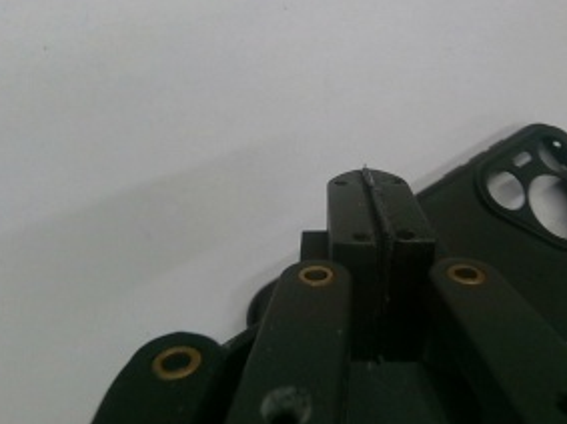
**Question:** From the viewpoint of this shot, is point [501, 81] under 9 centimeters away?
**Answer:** No

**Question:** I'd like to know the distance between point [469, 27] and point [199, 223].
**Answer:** Approx. 17.4 centimeters

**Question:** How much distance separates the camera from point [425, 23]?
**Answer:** Approx. 21.3 centimeters

